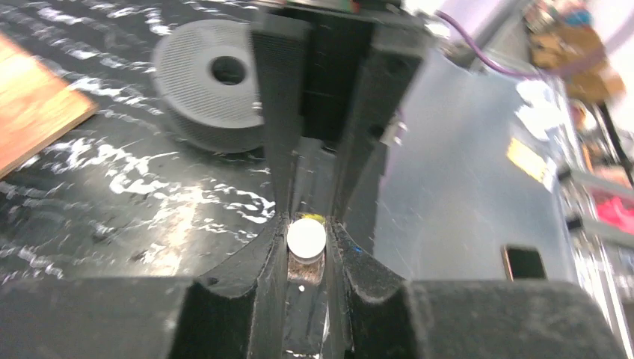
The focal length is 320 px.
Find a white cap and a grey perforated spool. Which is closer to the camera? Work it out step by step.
White cap: pixel (306, 231), depth ≈ 13.0 cm
Grey perforated spool: pixel (205, 80), depth ≈ 43.7 cm
Depths: 13.0 < 43.7
Answer: white cap
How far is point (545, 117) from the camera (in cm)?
71.7
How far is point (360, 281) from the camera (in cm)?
7.4
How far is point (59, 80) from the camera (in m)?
0.439
